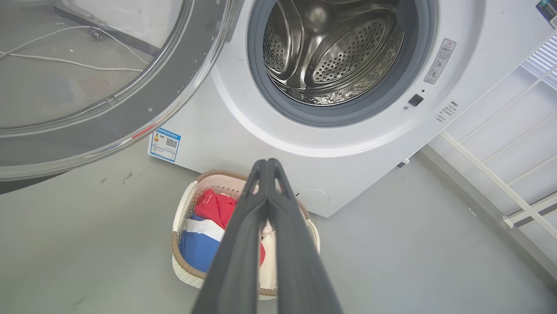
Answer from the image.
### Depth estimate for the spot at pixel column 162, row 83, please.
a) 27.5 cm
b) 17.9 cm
a) 27.5 cm

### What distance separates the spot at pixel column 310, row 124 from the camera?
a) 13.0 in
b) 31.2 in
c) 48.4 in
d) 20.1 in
d) 20.1 in

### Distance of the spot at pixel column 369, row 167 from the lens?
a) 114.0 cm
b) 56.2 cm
b) 56.2 cm

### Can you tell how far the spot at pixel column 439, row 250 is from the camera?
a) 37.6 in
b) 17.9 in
a) 37.6 in

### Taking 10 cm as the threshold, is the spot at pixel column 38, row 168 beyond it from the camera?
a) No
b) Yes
b) Yes

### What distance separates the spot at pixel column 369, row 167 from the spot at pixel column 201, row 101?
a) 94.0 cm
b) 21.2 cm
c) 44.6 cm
c) 44.6 cm

